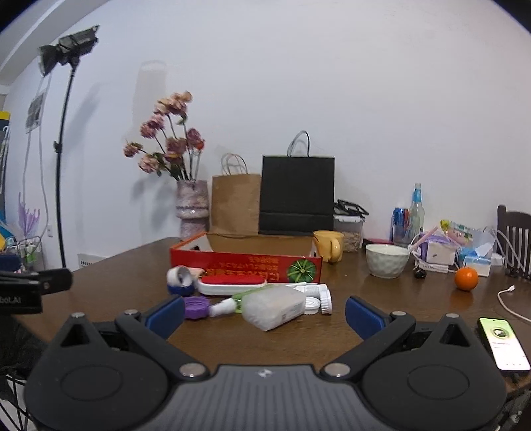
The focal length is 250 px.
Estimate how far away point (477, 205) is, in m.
0.77
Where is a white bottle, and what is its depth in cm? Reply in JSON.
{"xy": [268, 309], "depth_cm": 34.3}
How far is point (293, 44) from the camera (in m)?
0.81
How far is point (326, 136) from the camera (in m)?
0.86
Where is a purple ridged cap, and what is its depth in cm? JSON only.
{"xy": [196, 306], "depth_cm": 36.7}
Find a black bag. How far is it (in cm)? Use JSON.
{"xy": [297, 186], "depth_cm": 81.6}
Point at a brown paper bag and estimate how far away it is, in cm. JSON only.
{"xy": [235, 208], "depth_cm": 91.3}
